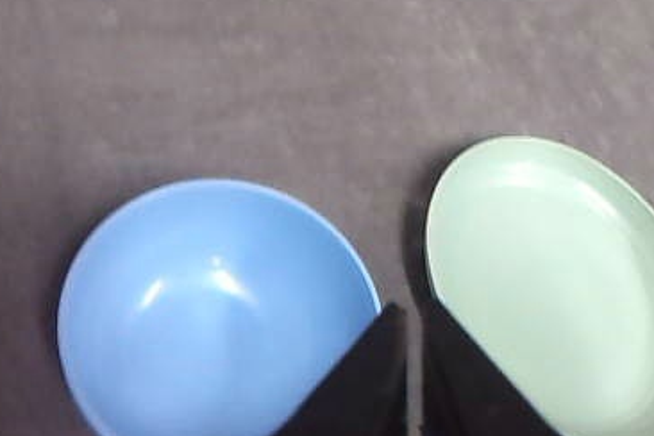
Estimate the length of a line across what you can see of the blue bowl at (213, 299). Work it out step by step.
Real span: about 13.5 cm
Edges: (91, 424), (307, 208)
Apparent span = sqrt((307 - 91)^2 + (424 - 208)^2) = 305 px
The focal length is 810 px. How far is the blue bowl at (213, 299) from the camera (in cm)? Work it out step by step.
Distance from the camera = focal length * real span / apparent span = 810 * 13.5 / 305 = 35.9 cm
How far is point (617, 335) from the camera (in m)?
0.49
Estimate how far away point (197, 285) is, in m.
0.39
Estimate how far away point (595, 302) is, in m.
0.50
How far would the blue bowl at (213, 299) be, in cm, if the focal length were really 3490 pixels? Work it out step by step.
Distance from the camera = focal length * real span / apparent span = 3490 * 13.5 / 305 = 154.5 cm
